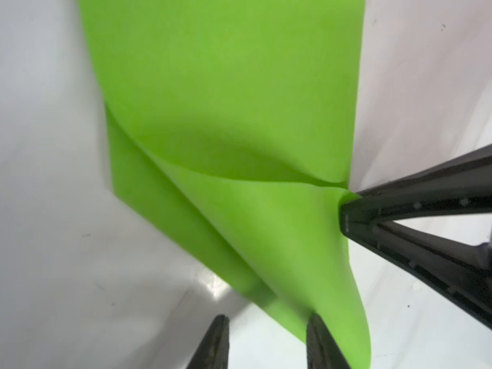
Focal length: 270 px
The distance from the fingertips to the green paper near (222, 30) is 10cm.
